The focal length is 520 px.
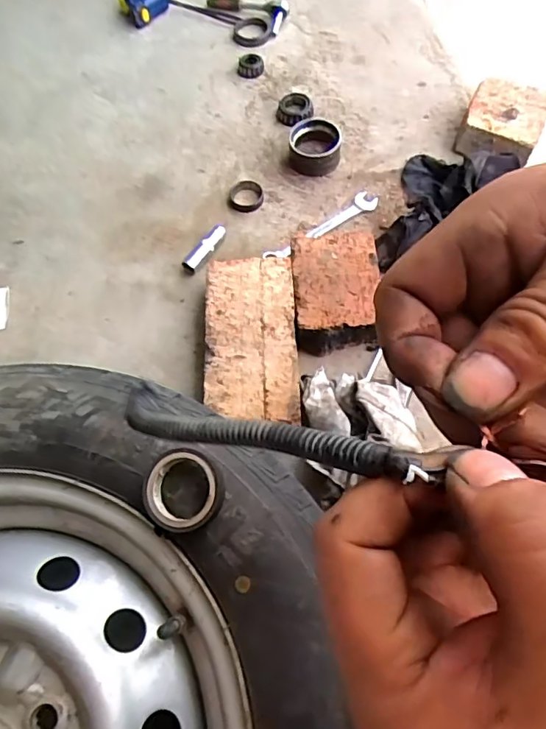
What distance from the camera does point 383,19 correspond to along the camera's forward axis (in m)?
0.927

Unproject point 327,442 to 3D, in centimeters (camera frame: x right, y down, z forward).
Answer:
(1.6, 2.4, 15.8)

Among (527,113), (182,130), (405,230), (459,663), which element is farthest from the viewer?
(182,130)

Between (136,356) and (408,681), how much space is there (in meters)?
0.586

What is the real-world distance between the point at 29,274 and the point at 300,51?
0.588 m

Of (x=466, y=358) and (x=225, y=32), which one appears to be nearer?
(x=466, y=358)

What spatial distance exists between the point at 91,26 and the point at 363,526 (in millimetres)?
1100

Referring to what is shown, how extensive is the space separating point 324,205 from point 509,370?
655mm

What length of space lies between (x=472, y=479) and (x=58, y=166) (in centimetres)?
86.4

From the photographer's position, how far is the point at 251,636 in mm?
358

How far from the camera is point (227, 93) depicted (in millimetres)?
853

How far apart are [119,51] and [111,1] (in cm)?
13.7

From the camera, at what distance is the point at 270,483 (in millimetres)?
406

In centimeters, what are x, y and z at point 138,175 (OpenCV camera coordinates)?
(-20.8, -29.2, 80.4)

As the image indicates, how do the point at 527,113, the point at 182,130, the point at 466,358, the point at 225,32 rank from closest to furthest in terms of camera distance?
the point at 466,358
the point at 527,113
the point at 182,130
the point at 225,32

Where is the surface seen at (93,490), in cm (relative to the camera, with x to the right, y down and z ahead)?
(-14.2, 9.9, 41.1)

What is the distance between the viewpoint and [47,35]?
0.951m

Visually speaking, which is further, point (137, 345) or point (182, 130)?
point (182, 130)

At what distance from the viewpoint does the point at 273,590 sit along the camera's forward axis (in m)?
0.364

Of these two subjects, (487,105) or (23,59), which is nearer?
(487,105)

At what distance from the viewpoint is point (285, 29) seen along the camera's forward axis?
0.894 m

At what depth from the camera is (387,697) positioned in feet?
0.413

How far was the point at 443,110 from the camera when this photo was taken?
830 mm
